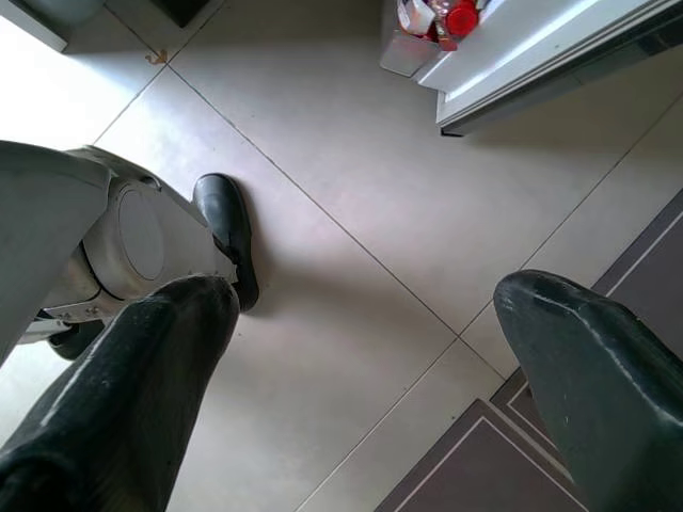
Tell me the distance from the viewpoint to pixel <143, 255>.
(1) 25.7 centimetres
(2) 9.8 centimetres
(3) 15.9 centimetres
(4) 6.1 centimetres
1

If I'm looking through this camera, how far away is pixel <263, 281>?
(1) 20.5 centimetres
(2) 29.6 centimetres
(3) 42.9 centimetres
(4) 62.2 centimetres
4

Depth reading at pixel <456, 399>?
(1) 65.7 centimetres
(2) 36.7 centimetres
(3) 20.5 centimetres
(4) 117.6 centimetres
1

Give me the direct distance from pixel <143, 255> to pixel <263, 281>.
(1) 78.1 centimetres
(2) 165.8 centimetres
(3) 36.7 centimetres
3

